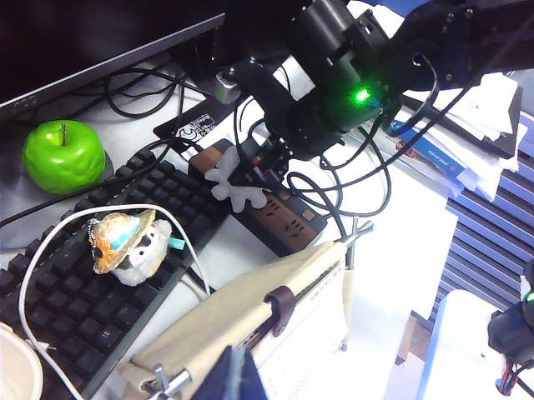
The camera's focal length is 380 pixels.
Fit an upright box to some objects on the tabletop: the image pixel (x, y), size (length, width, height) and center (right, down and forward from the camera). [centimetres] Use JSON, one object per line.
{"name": "green apple", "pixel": [62, 157], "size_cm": [7.4, 6.3, 8.4], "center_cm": [-22.4, -3.4, 43.5]}

